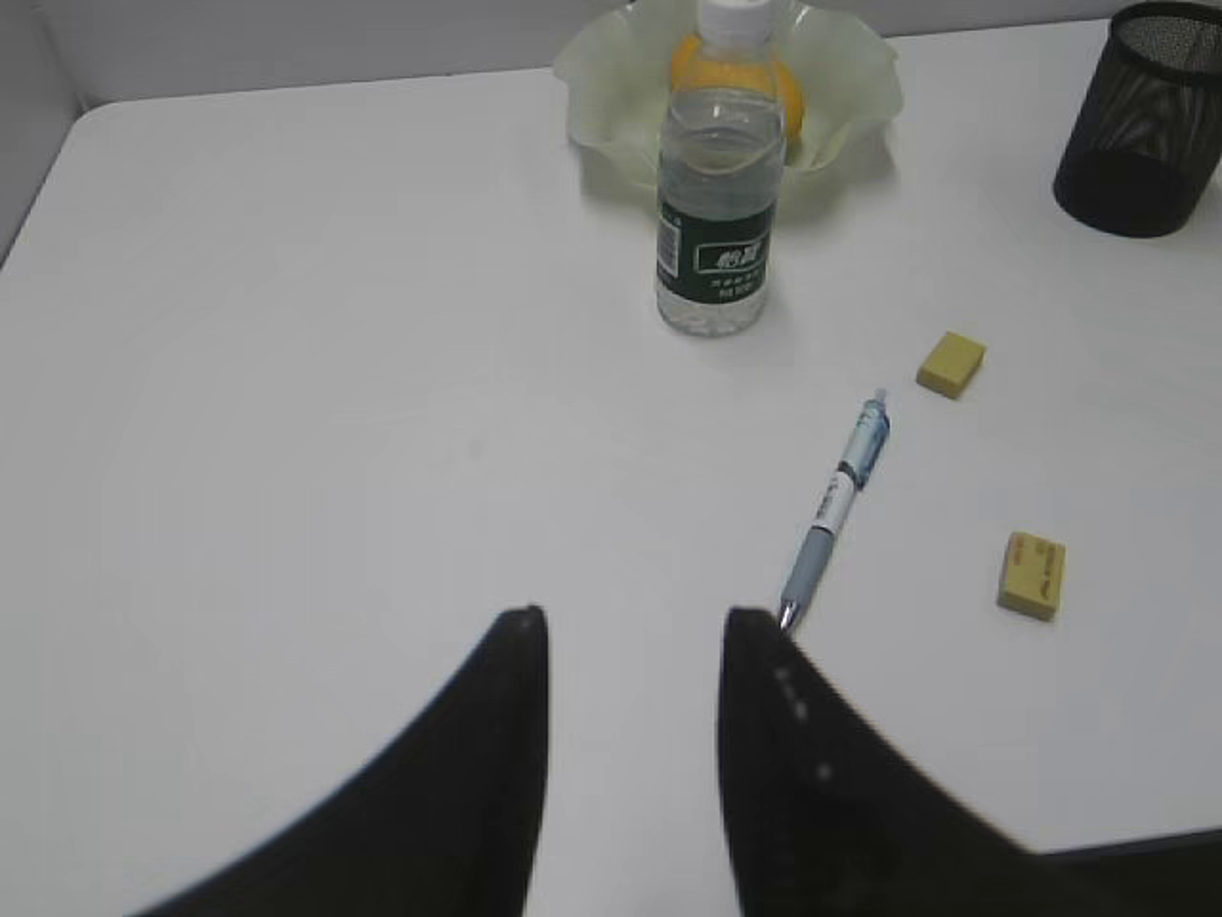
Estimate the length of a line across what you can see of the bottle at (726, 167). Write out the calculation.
Physical span ≈ 5.7 cm
Opposite edges: (659, 166), (781, 169)
Span in pixels = sqrt((781 - 659)^2 + (169 - 166)^2) = 122 px
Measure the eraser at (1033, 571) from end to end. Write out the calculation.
Physical span ≈ 3.4 cm
Opposite edges: (1025, 615), (1040, 538)
Span in pixels = sqrt((1040 - 1025)^2 + (615 - 538)^2) = 78 px
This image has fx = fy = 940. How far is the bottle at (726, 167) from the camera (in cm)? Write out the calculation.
Distance from the camera = focal length * physical span / span in pixels = 940 * 5.7 / 122 = 43.9 cm
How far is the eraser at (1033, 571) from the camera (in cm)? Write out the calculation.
Distance from the camera = focal length * physical span / span in pixels = 940 * 3.4 / 78 = 41.0 cm
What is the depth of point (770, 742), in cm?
8.8
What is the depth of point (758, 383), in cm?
47.8
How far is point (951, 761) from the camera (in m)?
0.349
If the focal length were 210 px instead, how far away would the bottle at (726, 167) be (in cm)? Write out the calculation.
Distance from the camera = focal length * physical span / span in pixels = 210 * 5.7 / 122 = 9.8 cm
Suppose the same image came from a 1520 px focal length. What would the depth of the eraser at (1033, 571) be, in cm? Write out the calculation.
Distance from the camera = focal length * physical span / span in pixels = 1520 * 3.4 / 78 = 66.3 cm
